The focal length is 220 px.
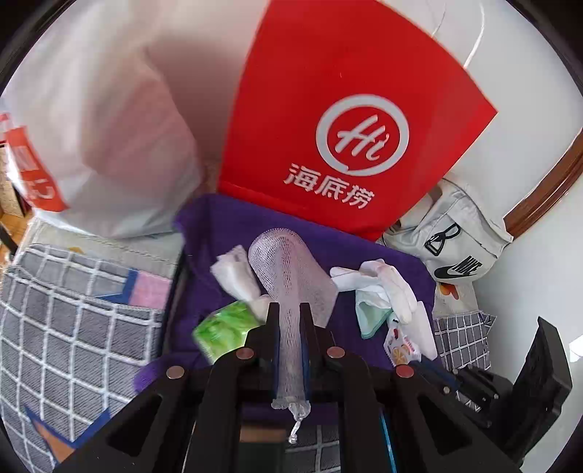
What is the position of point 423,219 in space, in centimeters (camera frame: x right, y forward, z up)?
(19.8, 28.4, 4.9)

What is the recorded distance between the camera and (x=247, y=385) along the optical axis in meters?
0.07

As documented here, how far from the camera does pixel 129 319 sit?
16.6 centimetres

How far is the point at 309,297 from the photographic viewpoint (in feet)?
0.52

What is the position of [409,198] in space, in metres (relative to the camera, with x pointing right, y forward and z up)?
(0.142, 0.229, 0.063)

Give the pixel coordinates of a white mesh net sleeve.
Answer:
[282, 262]

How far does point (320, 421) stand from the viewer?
0.17 metres

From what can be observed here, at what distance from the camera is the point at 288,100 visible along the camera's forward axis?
14.5 centimetres

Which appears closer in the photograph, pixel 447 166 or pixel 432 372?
pixel 432 372

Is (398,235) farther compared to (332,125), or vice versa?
(398,235)

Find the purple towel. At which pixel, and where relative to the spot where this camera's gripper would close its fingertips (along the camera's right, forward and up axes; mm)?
[226,226], offset (-67, 106, 64)

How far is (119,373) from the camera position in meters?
0.14

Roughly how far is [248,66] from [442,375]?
30.3cm

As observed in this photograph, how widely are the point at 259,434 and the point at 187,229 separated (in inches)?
7.15

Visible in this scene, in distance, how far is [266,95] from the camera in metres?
0.14

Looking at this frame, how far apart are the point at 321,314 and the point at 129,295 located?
180 millimetres

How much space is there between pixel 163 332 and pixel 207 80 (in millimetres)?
278

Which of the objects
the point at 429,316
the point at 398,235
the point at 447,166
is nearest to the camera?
the point at 447,166

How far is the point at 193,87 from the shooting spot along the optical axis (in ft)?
0.67
